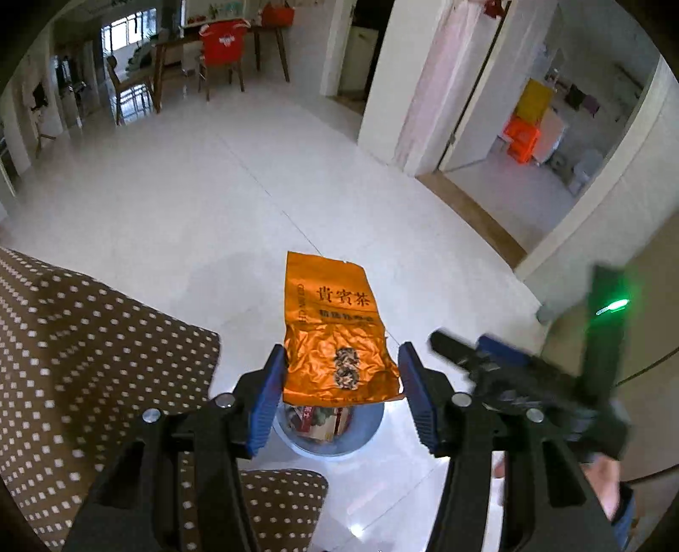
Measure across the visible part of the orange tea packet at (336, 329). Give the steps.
True span ≈ 5.2 cm
Opposite edges: (286, 329), (384, 330)
Span in the image = √((384 − 286)² + (330 − 329)²) = 98 px
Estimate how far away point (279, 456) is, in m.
0.647
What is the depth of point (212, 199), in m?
1.139
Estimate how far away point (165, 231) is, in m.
0.994
